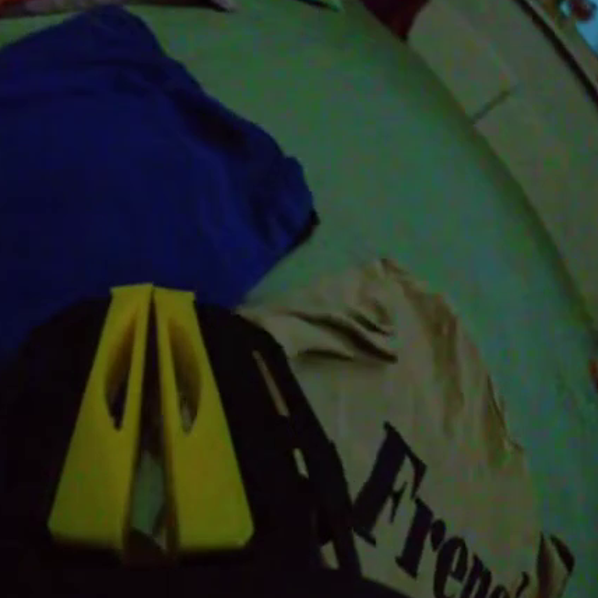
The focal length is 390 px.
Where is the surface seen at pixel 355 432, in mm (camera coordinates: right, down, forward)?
(51, 107, 321)

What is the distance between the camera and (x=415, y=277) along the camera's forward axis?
1.502ft

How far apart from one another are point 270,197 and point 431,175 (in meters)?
0.494

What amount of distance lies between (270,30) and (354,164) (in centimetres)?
32.7

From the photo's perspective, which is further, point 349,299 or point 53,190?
point 349,299

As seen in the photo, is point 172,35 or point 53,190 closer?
point 53,190

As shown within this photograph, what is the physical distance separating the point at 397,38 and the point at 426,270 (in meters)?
1.217

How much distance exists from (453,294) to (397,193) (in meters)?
0.159

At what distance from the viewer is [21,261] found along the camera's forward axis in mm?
187

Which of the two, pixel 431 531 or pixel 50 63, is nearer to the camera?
pixel 50 63

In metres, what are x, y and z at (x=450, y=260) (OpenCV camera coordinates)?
(0.232, -0.057, 0.596)

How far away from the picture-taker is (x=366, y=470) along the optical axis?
31.4 centimetres

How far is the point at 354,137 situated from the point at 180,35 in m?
0.283

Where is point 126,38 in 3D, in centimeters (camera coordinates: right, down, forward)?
(-13.8, -24.3, 29.2)

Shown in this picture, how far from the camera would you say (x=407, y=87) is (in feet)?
3.162

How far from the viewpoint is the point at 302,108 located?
52.0cm

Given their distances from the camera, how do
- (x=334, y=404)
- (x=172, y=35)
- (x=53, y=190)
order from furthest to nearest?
(x=172, y=35), (x=334, y=404), (x=53, y=190)

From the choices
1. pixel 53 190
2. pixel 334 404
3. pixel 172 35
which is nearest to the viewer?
pixel 53 190

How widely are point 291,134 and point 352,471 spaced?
1.217ft

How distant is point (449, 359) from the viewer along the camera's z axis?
435 mm

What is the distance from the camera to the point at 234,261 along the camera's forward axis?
0.930ft

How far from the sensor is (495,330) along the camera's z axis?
61.6 cm

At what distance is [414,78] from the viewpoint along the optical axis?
42.59 inches
